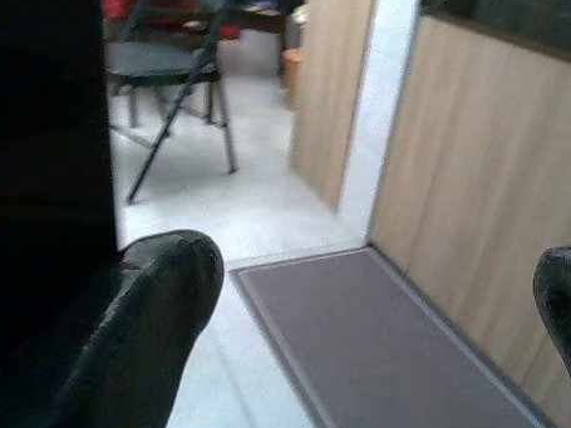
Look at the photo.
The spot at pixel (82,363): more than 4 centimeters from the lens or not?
Yep

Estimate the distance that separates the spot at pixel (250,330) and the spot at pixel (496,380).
About 58.2 centimeters

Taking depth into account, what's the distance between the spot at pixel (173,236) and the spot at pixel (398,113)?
About 137.2 centimeters

